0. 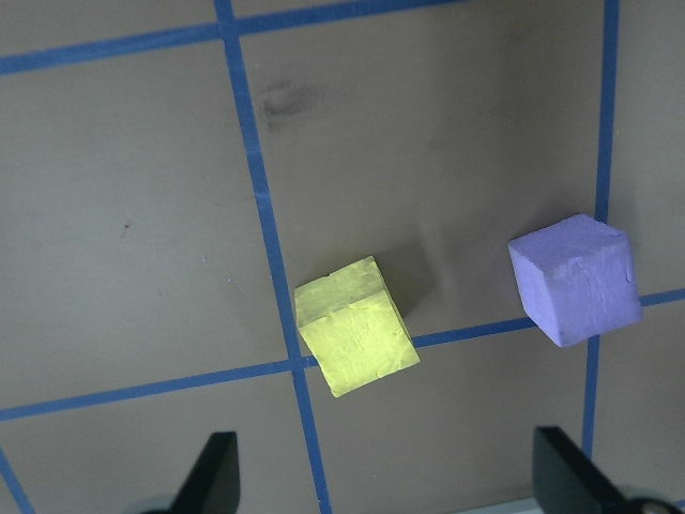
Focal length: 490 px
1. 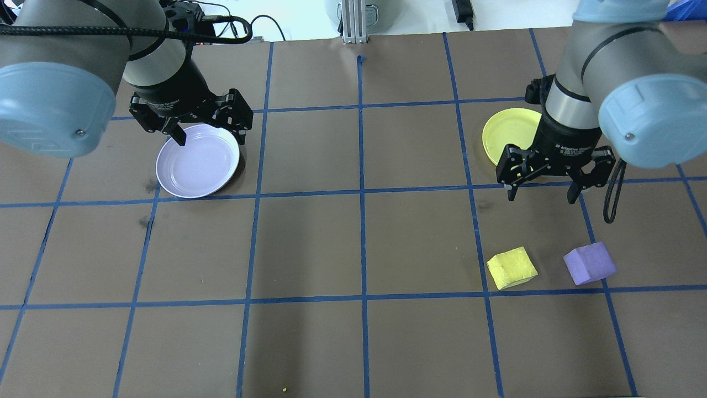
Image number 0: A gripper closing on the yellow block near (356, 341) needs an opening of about 61mm.
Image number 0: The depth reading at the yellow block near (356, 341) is 311mm.
